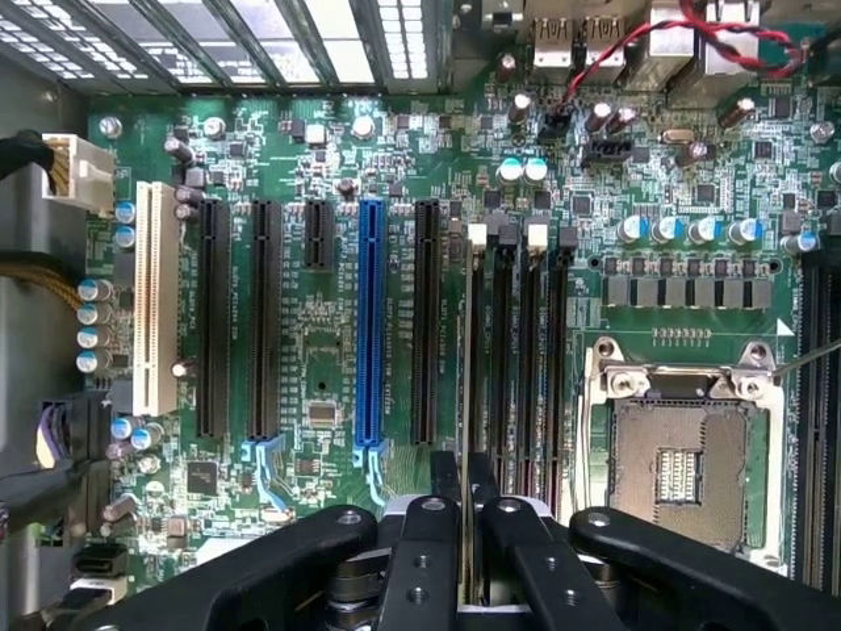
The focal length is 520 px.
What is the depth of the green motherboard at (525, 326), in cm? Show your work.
True size ≈ 23.7 cm
Endpoints: (178, 336), (797, 319)
Apparent size = √((797 - 178)² + (336 - 319)²) = 619 px
Depth = focal length · true size / apparent size = 520 · 23.7 / 619 = 19.9 cm
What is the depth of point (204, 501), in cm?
20.4
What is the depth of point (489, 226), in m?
0.19
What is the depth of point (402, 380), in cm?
19.9
